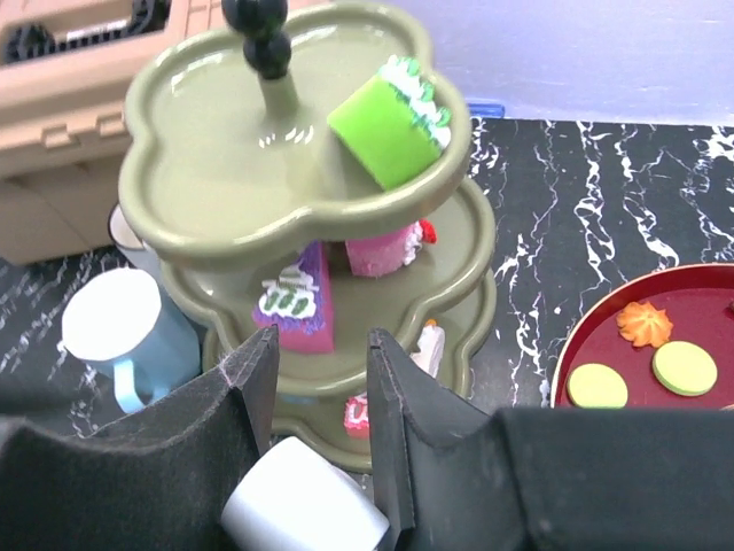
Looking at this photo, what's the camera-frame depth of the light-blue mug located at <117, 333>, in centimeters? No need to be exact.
Approximately 38 cm.
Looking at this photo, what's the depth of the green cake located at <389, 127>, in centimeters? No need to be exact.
Approximately 21 cm.
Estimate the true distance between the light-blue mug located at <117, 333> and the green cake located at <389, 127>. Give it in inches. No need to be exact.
roughly 11 in
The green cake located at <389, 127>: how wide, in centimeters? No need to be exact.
My estimate is 4 cm.
